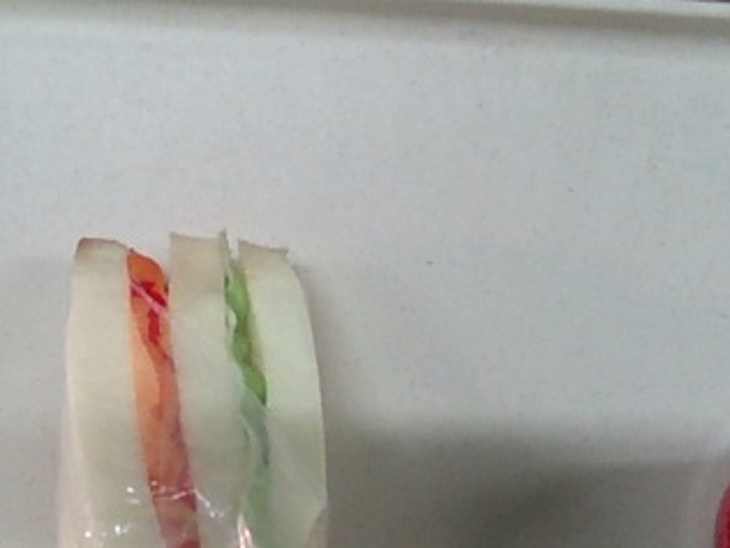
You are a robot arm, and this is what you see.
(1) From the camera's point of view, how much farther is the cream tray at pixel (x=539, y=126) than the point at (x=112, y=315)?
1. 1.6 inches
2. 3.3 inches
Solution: 1
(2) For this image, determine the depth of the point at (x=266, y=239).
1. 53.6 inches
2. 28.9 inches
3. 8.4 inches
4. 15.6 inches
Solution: 3
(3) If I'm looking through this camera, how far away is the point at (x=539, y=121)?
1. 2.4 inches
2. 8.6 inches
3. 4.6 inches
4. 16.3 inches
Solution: 2
